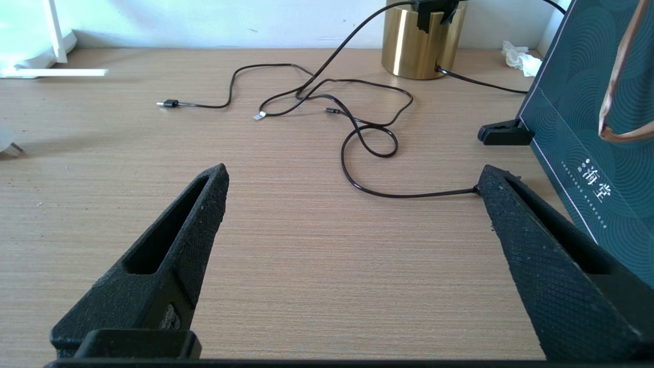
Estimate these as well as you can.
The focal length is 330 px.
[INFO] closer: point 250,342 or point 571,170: point 250,342
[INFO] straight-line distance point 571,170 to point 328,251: 11.1 inches
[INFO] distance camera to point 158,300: 2.7 inches
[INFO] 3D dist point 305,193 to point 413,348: 7.6 inches
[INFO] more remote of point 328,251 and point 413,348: point 328,251
